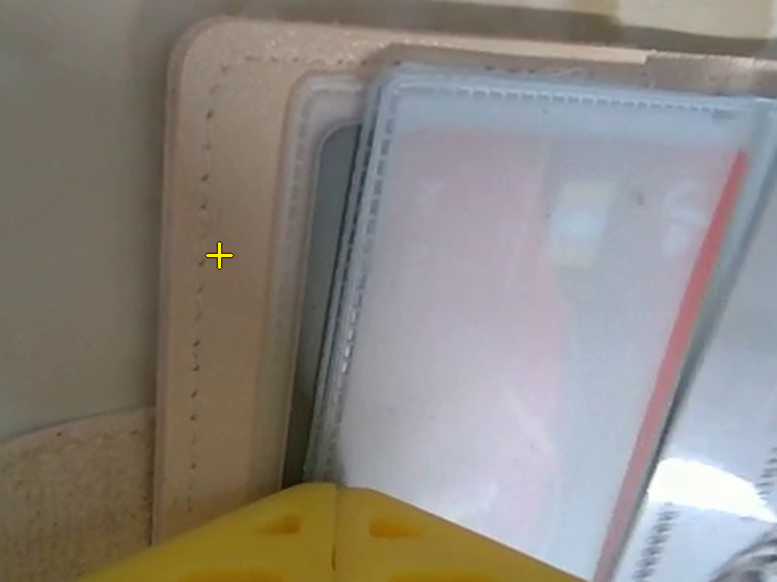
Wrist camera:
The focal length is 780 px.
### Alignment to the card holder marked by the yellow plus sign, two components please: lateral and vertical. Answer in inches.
0.5 inches left / 1.4 inches up.

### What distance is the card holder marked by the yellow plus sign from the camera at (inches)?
3.2 inches.

